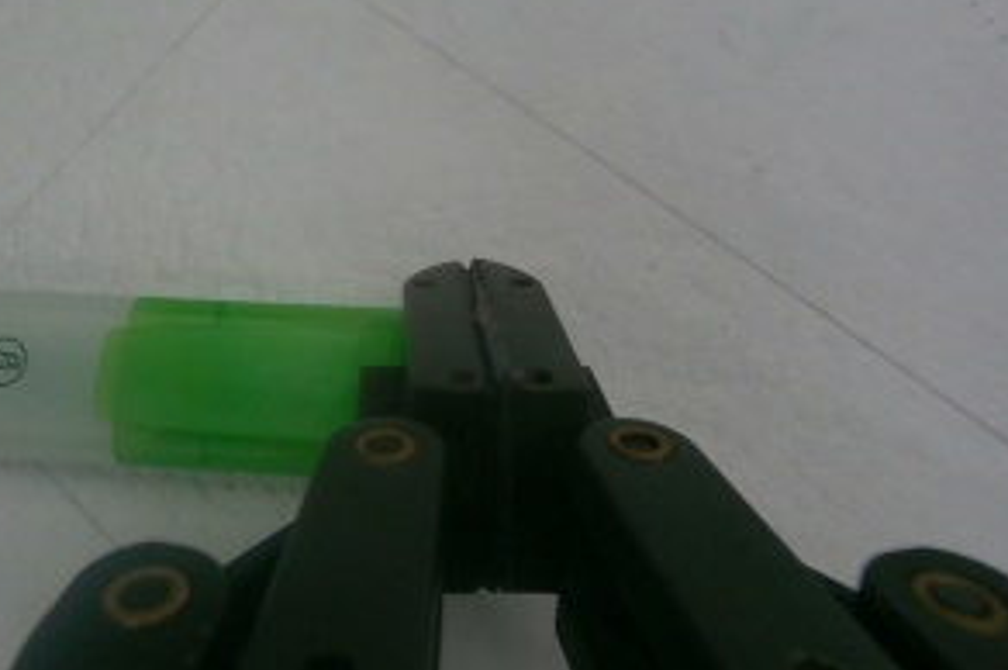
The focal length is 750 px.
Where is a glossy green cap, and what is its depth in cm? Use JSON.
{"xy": [229, 378], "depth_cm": 8.8}
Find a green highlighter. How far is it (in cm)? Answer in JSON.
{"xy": [88, 378], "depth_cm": 9.7}
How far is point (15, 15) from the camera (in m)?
0.137
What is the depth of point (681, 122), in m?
0.121
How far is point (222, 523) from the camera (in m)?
0.107
